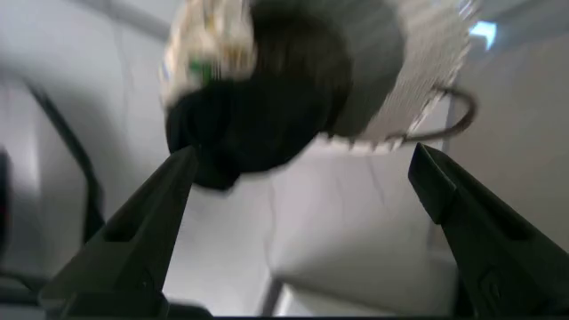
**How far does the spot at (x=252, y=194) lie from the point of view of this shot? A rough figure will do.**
78 centimetres.

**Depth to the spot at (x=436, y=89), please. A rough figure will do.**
46 centimetres.

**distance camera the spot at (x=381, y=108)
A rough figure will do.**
57 centimetres.

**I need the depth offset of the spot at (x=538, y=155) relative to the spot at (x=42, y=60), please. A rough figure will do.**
24 centimetres.

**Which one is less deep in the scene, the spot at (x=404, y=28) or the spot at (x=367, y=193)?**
The spot at (x=404, y=28).

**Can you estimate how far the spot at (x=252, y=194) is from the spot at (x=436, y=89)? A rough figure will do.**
51 centimetres.

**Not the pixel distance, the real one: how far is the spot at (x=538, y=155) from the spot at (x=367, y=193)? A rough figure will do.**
51 centimetres.

